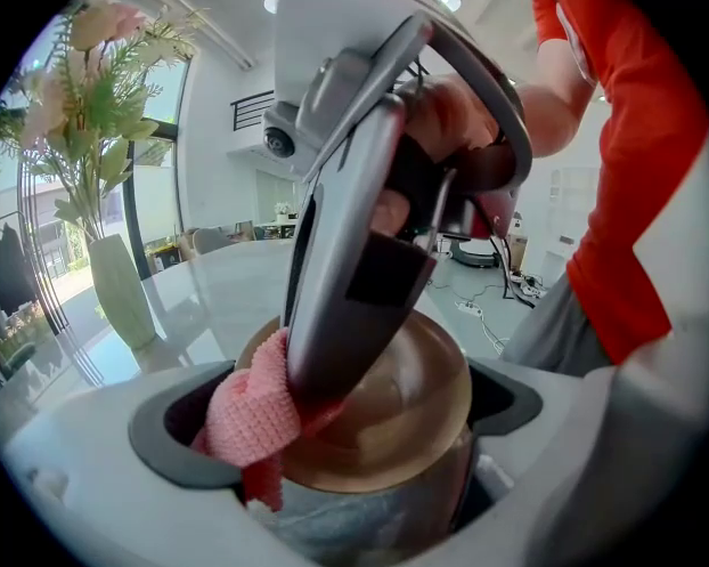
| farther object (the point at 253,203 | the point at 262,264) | the point at 253,203 |
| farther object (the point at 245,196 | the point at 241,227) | the point at 245,196 |
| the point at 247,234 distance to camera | 3.35m |
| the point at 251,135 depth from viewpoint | 2.59m |
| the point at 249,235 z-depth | 3.38m |
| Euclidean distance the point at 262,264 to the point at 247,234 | 3.70m |
